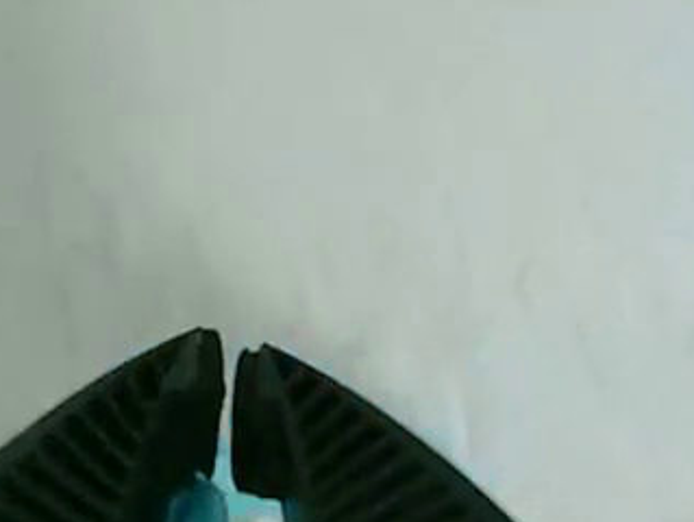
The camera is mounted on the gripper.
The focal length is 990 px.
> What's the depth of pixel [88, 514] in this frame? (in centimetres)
9.7 cm
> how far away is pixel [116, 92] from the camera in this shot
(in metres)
0.243 m
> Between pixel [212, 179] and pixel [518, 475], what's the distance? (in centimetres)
10.6 cm
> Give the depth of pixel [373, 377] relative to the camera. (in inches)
9.9 in
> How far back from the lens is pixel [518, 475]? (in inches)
10.1 in
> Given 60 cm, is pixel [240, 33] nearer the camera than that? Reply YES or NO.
YES
